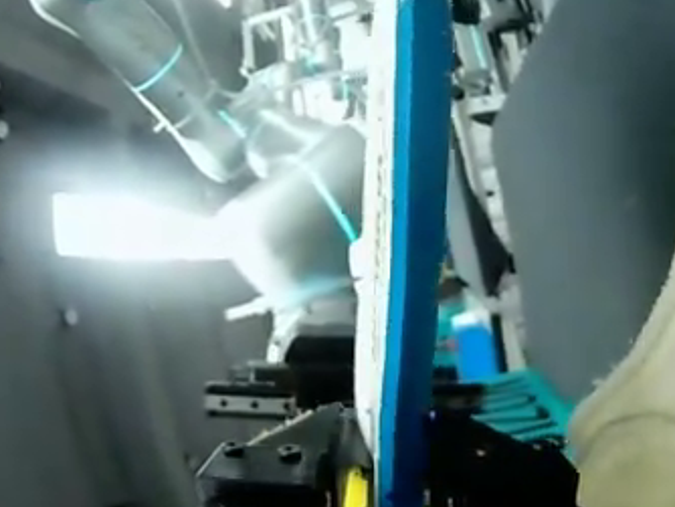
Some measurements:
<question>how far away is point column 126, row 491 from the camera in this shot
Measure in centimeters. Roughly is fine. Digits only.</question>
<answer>246</answer>
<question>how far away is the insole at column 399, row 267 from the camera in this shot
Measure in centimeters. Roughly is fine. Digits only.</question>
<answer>8</answer>
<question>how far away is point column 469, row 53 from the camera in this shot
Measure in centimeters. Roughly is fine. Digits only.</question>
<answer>282</answer>
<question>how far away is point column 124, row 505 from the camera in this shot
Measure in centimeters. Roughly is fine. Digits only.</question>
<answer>239</answer>
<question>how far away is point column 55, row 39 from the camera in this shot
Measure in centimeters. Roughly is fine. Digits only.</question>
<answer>202</answer>
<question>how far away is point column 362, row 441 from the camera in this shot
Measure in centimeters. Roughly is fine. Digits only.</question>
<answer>10</answer>
